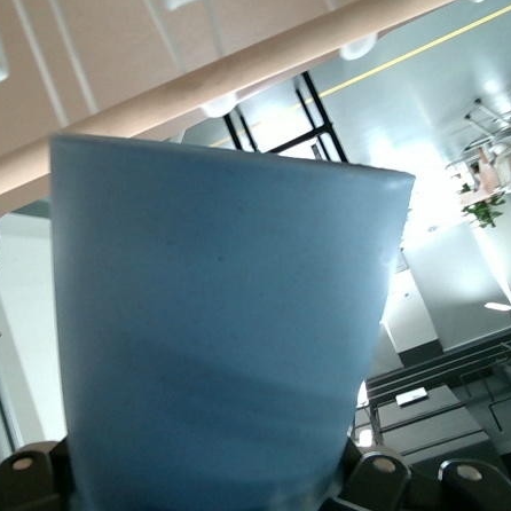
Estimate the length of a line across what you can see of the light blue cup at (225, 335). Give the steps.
Real size ≈ 6.5 cm
Edge pixels: (57, 318), (374, 350)
Size in the image = √((374 - 57)² + (350 - 318)²) = 319 px
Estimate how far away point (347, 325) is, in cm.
8.7
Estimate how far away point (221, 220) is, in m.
0.07
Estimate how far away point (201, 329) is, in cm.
8.0
